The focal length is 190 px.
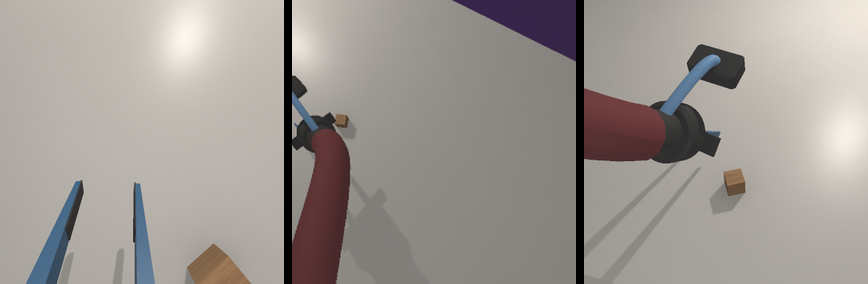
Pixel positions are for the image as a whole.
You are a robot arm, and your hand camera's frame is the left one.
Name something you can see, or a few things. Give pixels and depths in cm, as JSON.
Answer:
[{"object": "cube", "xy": [216, 269], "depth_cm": 10.7}]

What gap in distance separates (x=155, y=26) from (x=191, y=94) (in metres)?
0.08

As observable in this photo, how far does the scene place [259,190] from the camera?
14.0 cm

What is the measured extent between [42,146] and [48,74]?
67mm

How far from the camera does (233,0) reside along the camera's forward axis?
0.590 ft

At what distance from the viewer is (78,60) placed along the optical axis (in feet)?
0.55

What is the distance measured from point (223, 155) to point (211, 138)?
0.052 feet

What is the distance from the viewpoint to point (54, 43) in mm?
174

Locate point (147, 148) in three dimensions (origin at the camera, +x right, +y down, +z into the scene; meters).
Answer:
(0.004, 0.005, 0.149)

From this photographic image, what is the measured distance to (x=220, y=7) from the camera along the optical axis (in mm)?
178

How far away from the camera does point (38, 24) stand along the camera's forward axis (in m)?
0.18

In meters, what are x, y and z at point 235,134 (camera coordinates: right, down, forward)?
(0.074, -0.006, 0.150)

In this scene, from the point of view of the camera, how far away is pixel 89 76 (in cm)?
16.5

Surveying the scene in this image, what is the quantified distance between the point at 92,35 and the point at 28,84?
0.07m

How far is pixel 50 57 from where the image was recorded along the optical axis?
0.17 metres
